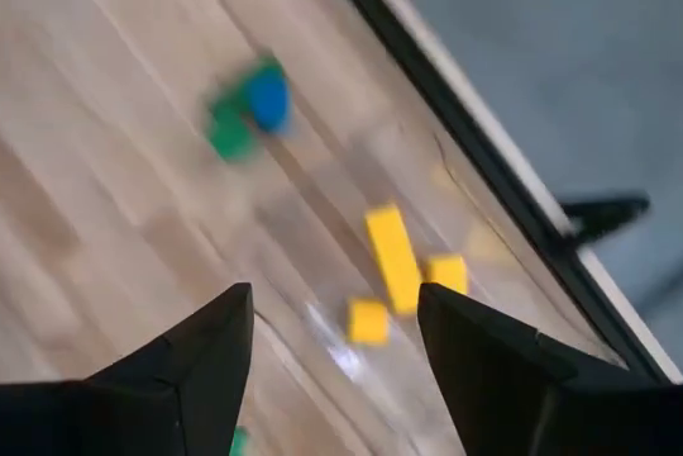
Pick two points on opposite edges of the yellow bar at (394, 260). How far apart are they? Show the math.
True span ≈ 3.0 cm
Edge pixels: (380, 265), (412, 254)
Span in the image = √((412 - 380)² + (265 - 254)²) = 34 px
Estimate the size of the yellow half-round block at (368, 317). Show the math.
True span ≈ 3.7 cm
Edge pixels: (368, 299), (368, 343)
Span in the image = 343 - 299 = 44 px
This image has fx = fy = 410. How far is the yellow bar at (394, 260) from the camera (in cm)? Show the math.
Depth = focal length · true span / span in the image = 410 · 3.0 / 34 = 36.2 cm
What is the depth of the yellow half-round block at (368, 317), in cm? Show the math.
Depth = focal length · true span / span in the image = 410 · 3.7 / 44 = 34.5 cm
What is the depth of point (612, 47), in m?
1.28
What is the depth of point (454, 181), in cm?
37.8
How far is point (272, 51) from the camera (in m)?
0.37
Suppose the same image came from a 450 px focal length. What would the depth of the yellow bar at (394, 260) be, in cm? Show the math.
Depth = focal length · true span / span in the image = 450 · 3.0 / 34 = 39.7 cm
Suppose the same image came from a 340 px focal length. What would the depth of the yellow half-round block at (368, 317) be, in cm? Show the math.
Depth = focal length · true span / span in the image = 340 · 3.7 / 44 = 28.6 cm
